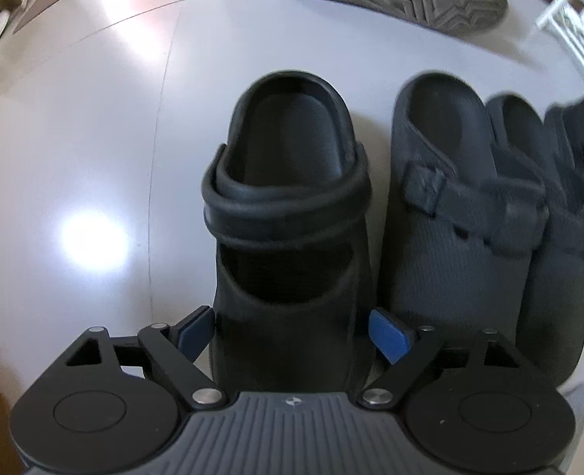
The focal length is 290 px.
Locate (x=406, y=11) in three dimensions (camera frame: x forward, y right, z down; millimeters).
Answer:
(248, 137, -273)

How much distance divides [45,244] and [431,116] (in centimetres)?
38.5

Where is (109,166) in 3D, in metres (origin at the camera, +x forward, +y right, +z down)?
(0.232, -0.176, -0.070)

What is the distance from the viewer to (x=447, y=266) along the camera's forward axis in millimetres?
151

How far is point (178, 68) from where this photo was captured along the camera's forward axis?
0.815 ft

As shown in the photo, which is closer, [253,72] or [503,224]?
[503,224]

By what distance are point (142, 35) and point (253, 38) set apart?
15.5cm

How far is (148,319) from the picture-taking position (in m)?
0.209

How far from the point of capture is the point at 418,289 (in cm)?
16.1

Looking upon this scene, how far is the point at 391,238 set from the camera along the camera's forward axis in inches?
7.11

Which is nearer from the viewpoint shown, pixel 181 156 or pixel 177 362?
pixel 177 362

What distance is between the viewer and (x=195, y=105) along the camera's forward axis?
239 millimetres

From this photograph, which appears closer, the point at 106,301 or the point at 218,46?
the point at 106,301

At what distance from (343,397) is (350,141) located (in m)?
0.121

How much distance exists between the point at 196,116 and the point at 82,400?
0.245 m

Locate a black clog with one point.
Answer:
[285, 197]

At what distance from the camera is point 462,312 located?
0.144 metres

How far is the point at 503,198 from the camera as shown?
12.4 cm
